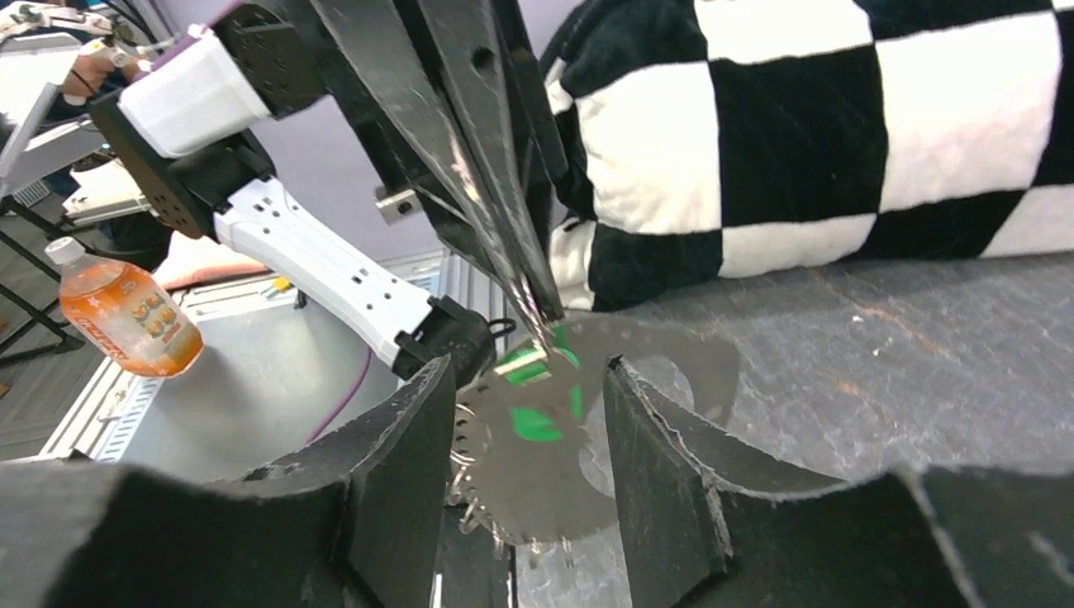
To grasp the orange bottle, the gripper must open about 0.100 m.
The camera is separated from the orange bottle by 0.633 m.
